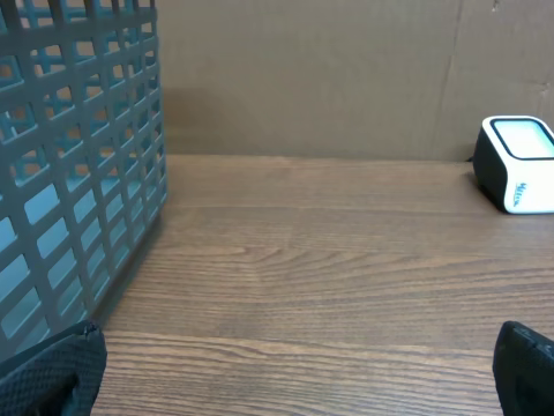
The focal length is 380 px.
Depth of the spot at (x=534, y=30) from the viewer? Roughly 0.491 meters.
Give me the direct distance from the spot at (x=177, y=340) to the spot at (x=262, y=320). Roughly 0.071 meters.
How far does the camera sit from the spot at (x=262, y=320)? Roughly 0.321 meters.
